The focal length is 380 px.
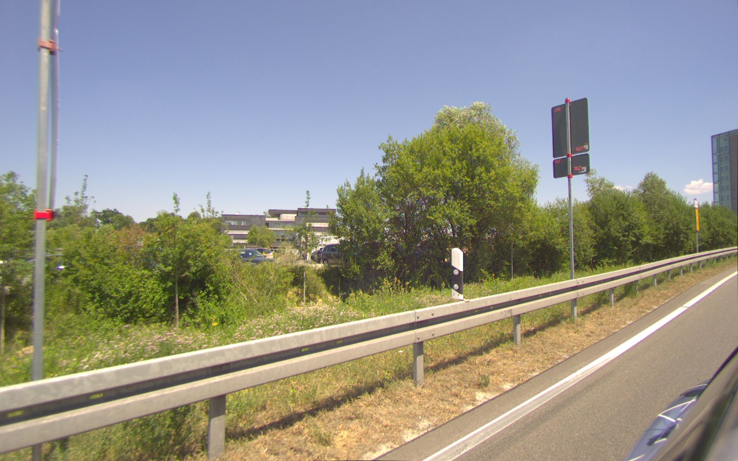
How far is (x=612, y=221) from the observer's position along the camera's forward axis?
3610cm

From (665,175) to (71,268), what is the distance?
53728 mm

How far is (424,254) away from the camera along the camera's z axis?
20.8 metres

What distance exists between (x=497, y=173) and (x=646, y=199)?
34.9 meters

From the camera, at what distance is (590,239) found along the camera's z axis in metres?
35.1

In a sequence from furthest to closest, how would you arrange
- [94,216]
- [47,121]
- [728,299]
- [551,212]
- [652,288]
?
[551,212] → [94,216] → [652,288] → [728,299] → [47,121]

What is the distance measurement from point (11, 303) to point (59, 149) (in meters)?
11.7

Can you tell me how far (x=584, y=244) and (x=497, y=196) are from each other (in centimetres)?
2067

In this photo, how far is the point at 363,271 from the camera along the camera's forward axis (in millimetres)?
20205

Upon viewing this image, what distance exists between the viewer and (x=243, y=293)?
572 inches

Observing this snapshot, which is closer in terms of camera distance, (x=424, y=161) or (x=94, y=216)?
(x=424, y=161)

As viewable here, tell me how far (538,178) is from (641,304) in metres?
16.0

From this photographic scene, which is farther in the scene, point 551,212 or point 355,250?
point 551,212

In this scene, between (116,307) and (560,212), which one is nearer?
(116,307)

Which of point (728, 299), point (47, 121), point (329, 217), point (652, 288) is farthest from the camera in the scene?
point (329, 217)

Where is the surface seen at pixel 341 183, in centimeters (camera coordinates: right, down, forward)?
(-104, -194, 1783)

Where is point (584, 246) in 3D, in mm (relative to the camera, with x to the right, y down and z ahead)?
(19869, 1777, 34462)

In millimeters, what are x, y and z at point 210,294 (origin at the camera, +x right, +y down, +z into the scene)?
(-5468, 2354, 13612)

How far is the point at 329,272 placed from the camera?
19642 mm

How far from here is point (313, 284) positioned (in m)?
17.3

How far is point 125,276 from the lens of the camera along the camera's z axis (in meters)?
11.9

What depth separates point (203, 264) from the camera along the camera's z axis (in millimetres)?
13292

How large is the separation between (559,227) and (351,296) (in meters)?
18.0
